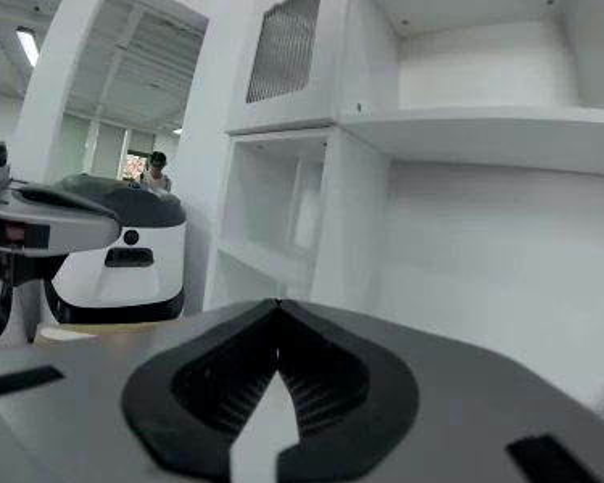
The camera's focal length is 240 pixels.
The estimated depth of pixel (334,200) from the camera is 35.9 cm.
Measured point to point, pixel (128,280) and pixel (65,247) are 75.4 cm apart.
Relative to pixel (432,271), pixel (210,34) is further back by 66.5 cm.
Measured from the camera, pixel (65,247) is 13.2 cm away.
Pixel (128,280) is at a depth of 73.7 cm.
